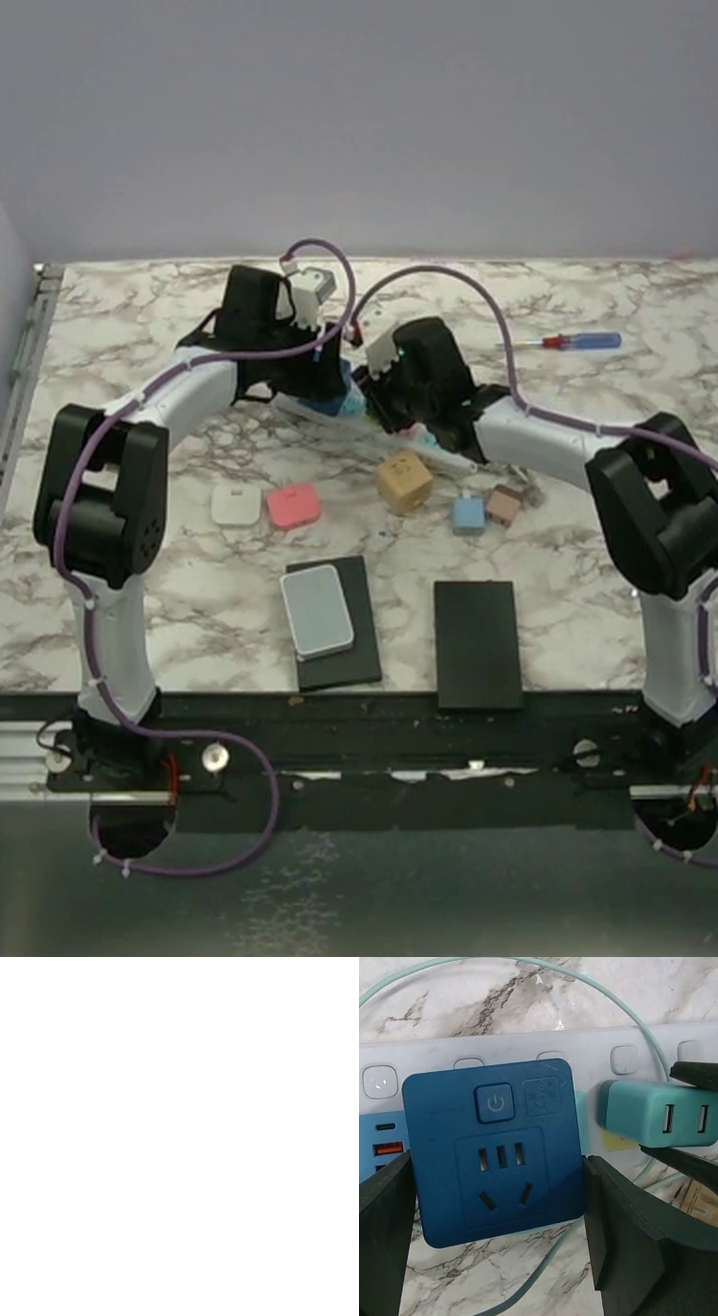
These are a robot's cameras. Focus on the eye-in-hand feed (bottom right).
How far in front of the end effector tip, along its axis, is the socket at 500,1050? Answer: approximately 6 centimetres
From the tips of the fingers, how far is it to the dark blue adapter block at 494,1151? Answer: approximately 2 centimetres
